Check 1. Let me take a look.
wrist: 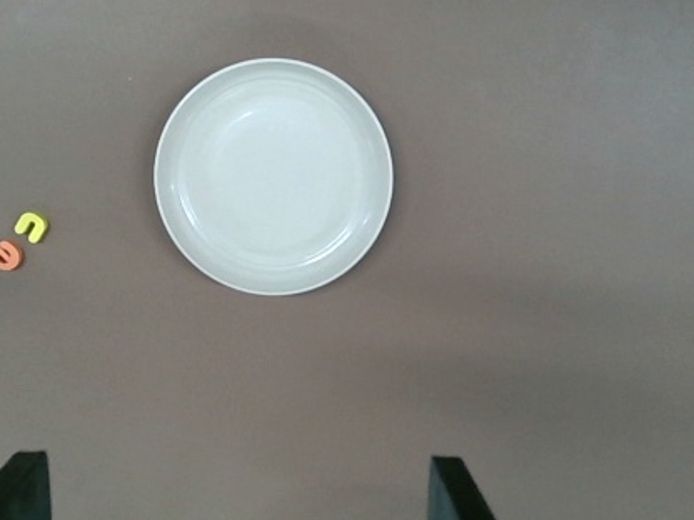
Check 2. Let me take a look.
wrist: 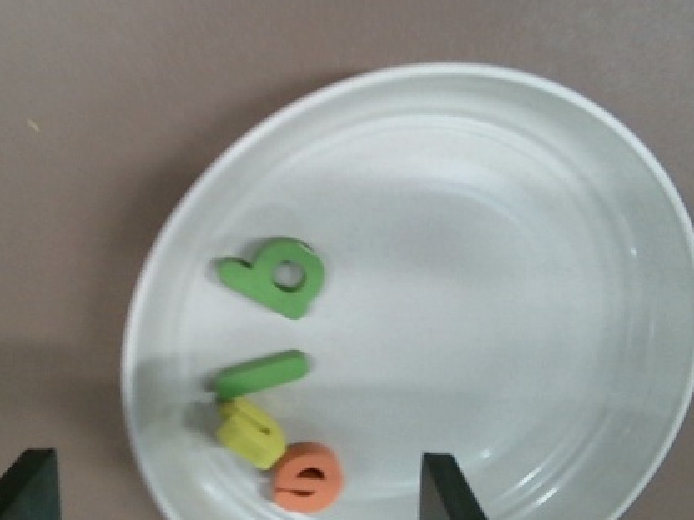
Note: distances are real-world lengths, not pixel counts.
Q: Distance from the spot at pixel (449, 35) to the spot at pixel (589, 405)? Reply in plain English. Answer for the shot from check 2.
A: Estimated: 14.7 cm.
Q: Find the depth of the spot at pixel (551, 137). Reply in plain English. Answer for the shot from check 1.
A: Close to 56.6 cm.
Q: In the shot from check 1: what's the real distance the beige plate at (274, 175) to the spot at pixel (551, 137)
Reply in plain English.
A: I get 23.9 cm.
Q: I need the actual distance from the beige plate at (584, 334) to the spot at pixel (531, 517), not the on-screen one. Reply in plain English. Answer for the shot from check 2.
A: About 7.4 cm, straight-line.
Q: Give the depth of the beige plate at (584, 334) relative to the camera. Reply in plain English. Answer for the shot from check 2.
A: 24.7 cm from the camera.
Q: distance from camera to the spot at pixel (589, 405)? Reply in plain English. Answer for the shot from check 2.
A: Around 25.4 cm.
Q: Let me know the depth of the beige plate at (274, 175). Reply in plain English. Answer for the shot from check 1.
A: The beige plate at (274, 175) sits about 55.3 cm away.
